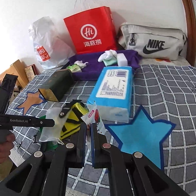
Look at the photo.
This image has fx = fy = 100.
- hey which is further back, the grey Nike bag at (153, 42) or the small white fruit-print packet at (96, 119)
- The grey Nike bag sits farther back.
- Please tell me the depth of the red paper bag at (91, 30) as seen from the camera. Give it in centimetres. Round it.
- Roughly 42 cm from the viewpoint.
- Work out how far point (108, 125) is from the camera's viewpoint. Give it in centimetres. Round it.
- It's roughly 23 cm from the lens.
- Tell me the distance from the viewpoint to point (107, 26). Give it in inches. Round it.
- Point (107, 26) sits about 15 in away.
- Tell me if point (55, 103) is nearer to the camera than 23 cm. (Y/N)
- N.
